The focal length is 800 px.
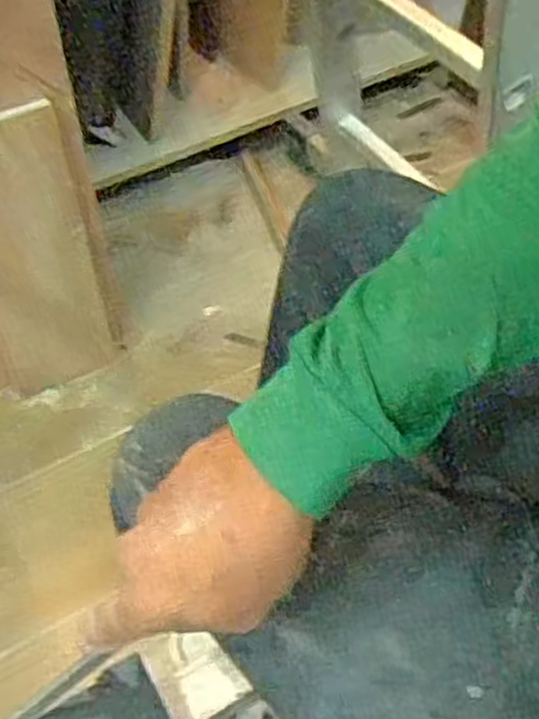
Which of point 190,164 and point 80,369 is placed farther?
point 190,164

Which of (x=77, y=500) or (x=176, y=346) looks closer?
(x=77, y=500)

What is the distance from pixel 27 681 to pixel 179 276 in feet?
2.10

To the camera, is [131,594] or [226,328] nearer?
[131,594]

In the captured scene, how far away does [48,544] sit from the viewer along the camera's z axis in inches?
39.50

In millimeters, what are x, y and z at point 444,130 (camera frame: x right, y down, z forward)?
(334, -440, 1580)

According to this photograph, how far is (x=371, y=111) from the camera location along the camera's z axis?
1589 mm

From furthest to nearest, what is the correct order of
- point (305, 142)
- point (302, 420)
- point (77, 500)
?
1. point (305, 142)
2. point (77, 500)
3. point (302, 420)

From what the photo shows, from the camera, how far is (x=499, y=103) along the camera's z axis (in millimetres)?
859

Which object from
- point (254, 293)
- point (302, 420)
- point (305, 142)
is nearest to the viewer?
point (302, 420)

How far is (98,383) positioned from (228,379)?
7.48 inches

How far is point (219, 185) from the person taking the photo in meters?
1.46

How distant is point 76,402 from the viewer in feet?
3.71

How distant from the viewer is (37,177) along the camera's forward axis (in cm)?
97.1

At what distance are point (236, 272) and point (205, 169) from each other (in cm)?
23.3

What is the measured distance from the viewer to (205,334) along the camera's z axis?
1226 millimetres

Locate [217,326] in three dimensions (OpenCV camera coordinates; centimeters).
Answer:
(-8.1, -5.0, 124.2)

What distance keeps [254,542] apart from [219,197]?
1.16 m

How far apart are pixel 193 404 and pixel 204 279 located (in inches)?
30.15

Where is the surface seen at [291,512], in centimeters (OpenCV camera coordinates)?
(1.0, 6.8, 35.4)

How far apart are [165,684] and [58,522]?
21.76 inches

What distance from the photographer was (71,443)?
1093mm

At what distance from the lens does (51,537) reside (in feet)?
3.31
